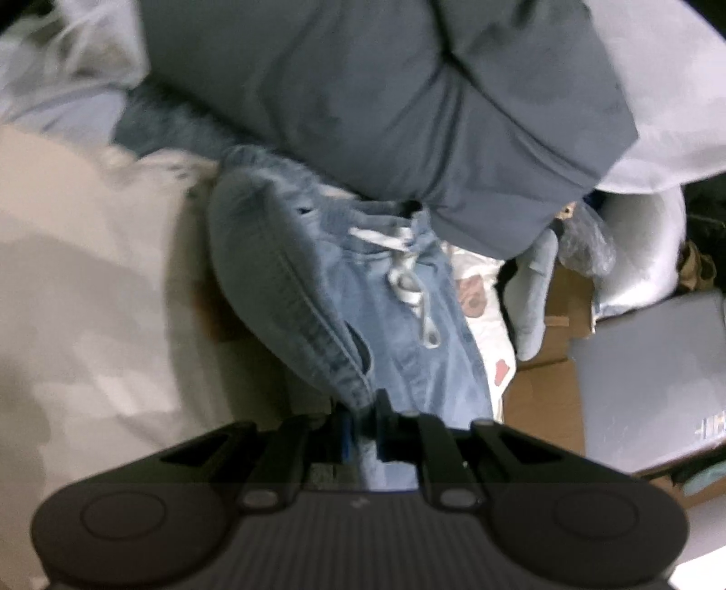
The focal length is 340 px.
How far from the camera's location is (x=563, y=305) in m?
0.735

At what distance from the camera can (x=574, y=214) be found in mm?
646

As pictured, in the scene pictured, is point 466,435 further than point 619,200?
No

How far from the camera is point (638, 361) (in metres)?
0.635

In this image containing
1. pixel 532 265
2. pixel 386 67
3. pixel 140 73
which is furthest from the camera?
pixel 532 265

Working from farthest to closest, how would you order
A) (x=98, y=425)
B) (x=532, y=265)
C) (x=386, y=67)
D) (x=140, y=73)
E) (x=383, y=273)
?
(x=532, y=265)
(x=383, y=273)
(x=386, y=67)
(x=140, y=73)
(x=98, y=425)

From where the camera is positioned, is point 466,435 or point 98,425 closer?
point 466,435

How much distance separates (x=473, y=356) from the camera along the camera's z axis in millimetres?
529

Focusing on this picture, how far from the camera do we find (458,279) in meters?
0.532

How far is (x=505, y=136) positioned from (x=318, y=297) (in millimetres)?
343

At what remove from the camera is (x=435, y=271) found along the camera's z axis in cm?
46.6

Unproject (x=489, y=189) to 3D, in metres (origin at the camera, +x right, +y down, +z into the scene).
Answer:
(0.185, -0.172, 0.420)

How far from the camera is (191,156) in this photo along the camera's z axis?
8.32 inches

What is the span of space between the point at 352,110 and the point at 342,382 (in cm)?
23.1

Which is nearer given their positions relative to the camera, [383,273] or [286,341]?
[286,341]

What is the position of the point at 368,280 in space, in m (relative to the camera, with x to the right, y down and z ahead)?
(0.011, -0.031, 0.329)

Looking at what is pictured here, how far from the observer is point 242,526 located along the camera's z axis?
0.156 feet

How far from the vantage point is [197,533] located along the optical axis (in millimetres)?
44

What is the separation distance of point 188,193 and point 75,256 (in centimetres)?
9.2

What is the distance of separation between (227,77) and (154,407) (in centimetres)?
21.6

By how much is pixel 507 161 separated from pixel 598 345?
2.024ft

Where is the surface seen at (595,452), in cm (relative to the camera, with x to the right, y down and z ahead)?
(64.4, 37.8, 67.7)

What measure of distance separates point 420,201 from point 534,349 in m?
0.457
